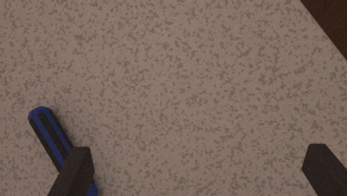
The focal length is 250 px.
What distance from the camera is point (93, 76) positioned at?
171 mm

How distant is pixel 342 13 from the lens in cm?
77.3

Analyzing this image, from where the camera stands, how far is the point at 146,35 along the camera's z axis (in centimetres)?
16.7

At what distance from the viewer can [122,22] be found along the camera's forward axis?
16.8cm

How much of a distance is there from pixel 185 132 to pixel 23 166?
11.7 centimetres

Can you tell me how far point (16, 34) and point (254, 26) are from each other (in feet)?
0.531

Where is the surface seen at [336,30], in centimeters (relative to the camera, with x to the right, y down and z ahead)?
(50.6, -21.0, 77.6)

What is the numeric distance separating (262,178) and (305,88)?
64mm

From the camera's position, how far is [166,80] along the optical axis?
16.7 centimetres

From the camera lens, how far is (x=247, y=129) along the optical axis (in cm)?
16.3

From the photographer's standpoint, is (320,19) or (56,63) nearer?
(56,63)

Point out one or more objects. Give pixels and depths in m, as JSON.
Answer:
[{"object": "screwdriver", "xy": [54, 139], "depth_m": 0.159}]

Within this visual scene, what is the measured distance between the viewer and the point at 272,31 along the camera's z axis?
16.0 centimetres

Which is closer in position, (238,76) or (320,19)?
(238,76)

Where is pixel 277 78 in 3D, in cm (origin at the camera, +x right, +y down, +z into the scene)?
(6.7, -1.3, 16.0)

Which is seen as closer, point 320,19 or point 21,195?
point 21,195

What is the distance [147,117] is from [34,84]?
0.272ft

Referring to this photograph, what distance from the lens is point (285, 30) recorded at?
159 mm
